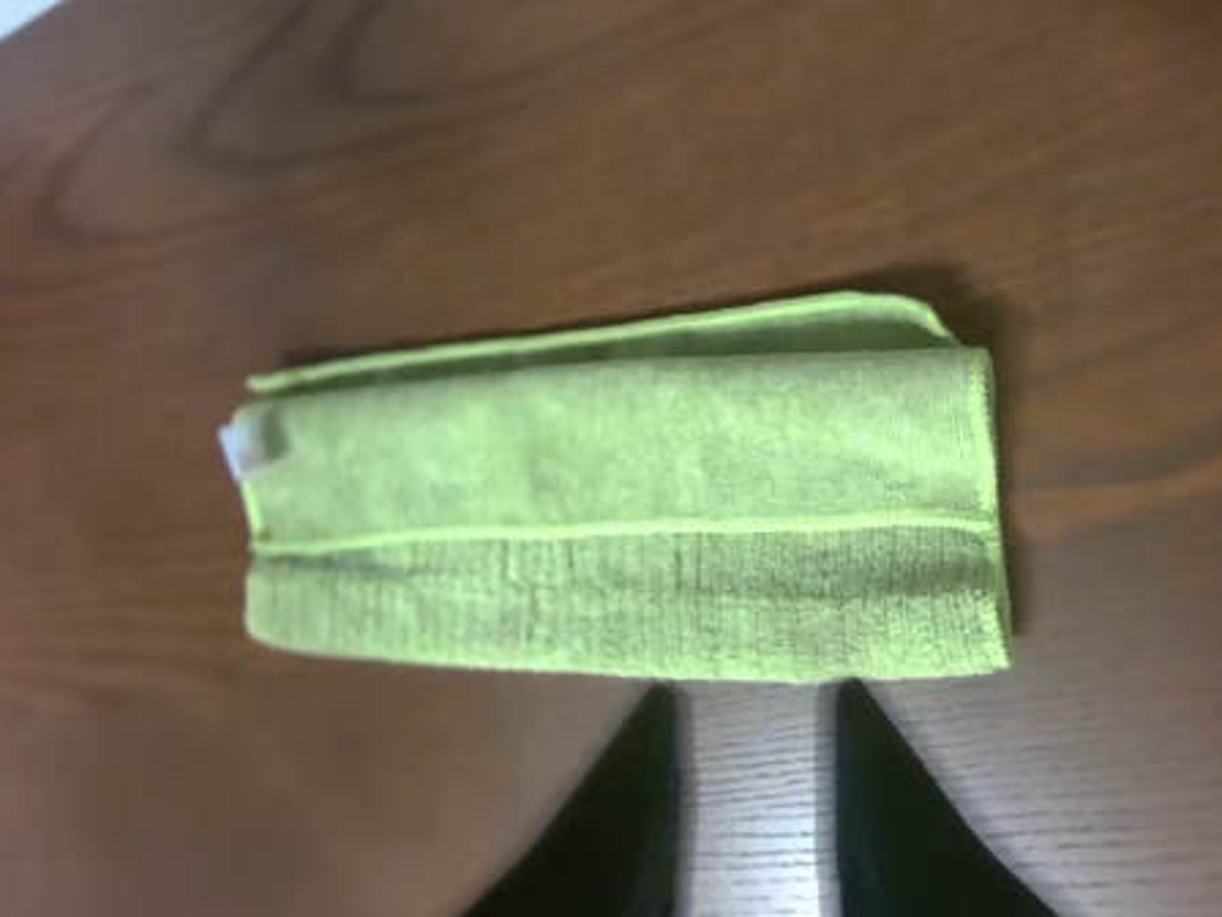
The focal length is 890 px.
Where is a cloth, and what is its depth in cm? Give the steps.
Pixel: (677, 495)
Edges: (608, 329), (622, 675)
Span in pixels = √((622 - 608)² + (675 - 329)²) = 346 px
Actual span ≈ 12.4 cm
Depth = focal length · actual span / span in pixels = 890 · 12.4 / 346 = 31.9 cm
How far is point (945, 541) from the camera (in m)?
0.27
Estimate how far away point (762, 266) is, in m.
0.30
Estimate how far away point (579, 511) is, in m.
0.32
